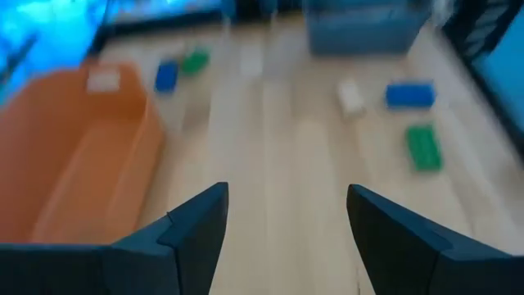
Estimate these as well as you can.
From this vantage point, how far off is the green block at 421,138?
roughly 35.1cm
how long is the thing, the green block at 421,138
roughly 6.3cm
